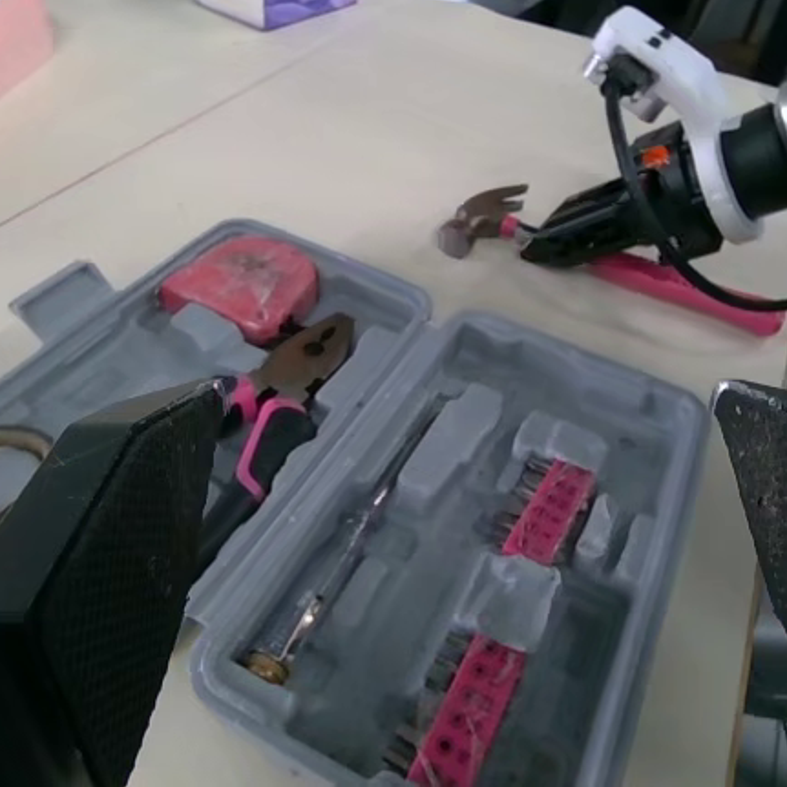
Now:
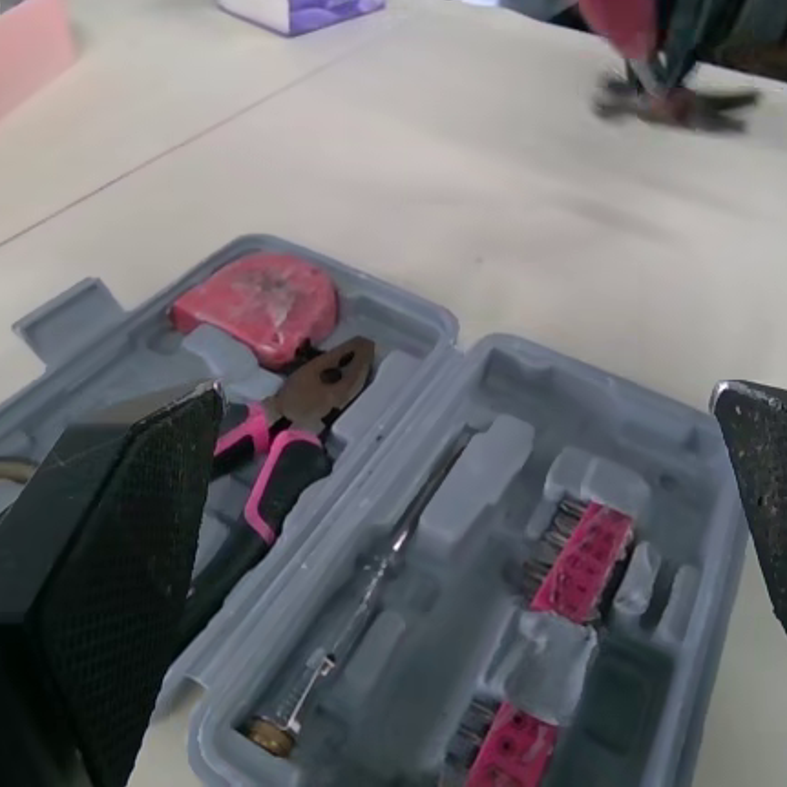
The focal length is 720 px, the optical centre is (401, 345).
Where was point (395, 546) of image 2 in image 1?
[375, 502]
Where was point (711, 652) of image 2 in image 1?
[663, 589]
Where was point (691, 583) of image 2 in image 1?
[646, 529]
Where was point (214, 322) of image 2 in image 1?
[201, 301]
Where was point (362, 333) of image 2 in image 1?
[341, 310]
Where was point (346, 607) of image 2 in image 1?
[331, 555]
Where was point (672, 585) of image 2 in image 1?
[629, 531]
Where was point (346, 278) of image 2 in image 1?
[325, 259]
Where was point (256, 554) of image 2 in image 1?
[247, 510]
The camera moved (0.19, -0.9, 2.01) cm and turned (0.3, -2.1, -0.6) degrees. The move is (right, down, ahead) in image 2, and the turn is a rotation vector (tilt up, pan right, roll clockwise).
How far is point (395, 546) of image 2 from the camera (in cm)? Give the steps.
Match in image 1: (375, 502)
Lens distortion: small
With the camera's turn undone = (375, 502) rotated by (-0.3, 2.1, 0.6) degrees = (400, 506)
Parallax in y = 506 - 546 = -40 px
Pixels from centre = 506 - 345 = 161 px
Depth = (focal length * move down - pixels from centre * move ahead) / parallax = (720 * (-0.9) - 161 * 2.01) / (-40) = (-648 - 323.61) / (-40) = -971.61 / (-40) = 24.3 cm
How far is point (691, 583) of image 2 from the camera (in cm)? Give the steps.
Match in image 1: (646, 529)
Lens distortion: small
With the camera's turn undone = (646, 529) rotated by (-0.3, 2.1, 0.6) degrees = (674, 538)
Parallax in y = 538 - 583 = -45 px
Pixels from centre = 538 - 345 = 193 px
Depth = (focal length * move down - pixels from centre * move ahead) / parallax = (720 * (-0.9) - 193 * 2.01) / (-45) = (-648 - 387.93) / (-45) = -1035.93 / (-45) = 23.0 cm
